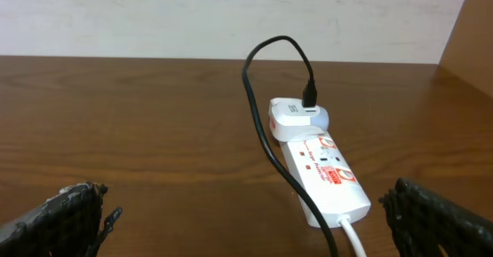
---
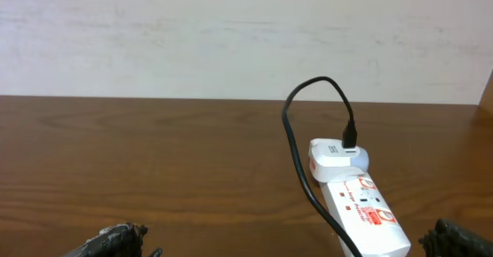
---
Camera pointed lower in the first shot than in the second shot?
Yes.
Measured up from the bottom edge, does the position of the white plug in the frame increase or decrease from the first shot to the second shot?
Decrease.
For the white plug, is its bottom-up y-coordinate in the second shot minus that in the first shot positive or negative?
Negative.
